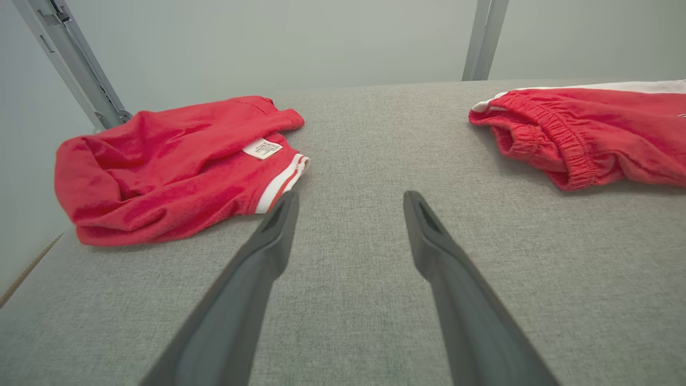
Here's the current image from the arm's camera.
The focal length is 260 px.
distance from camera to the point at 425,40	651 mm.
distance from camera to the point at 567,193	205 mm.
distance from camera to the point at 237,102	328 mm.
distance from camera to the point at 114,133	229 mm.
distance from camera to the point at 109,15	587 mm.
